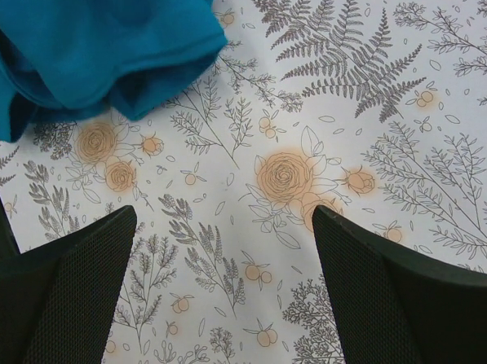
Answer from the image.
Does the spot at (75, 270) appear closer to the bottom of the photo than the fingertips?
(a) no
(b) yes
(b)
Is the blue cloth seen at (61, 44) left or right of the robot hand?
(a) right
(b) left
(b)
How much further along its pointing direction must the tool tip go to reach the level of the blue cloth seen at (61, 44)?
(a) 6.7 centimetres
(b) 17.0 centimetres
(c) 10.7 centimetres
(c)
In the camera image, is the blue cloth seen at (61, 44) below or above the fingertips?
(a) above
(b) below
(a)
